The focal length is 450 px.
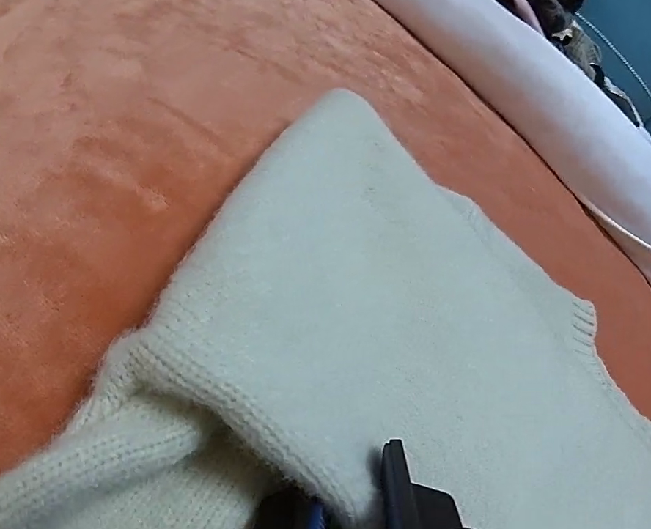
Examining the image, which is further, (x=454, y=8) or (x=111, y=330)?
(x=454, y=8)

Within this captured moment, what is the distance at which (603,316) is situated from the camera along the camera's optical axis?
0.36 m

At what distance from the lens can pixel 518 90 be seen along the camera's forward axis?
23.60 inches

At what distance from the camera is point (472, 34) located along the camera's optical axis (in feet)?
1.92

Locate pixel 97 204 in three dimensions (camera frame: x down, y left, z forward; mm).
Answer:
(-20, 67, 121)

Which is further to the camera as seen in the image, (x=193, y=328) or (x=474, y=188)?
(x=474, y=188)

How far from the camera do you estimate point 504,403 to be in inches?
6.08

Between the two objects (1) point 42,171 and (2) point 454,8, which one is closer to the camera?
(1) point 42,171

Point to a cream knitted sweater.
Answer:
(377, 305)

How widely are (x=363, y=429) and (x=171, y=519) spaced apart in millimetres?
50

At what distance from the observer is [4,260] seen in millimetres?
94

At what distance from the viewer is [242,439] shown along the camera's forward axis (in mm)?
87

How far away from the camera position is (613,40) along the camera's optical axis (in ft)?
3.85

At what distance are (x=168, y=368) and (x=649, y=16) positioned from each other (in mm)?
1784

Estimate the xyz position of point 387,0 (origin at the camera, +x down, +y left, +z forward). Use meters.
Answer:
(-0.409, -0.085, 0.604)

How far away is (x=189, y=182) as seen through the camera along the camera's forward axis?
15.0cm

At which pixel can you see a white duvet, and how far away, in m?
(575,107), 0.592 m

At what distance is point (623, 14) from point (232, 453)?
1.73 m
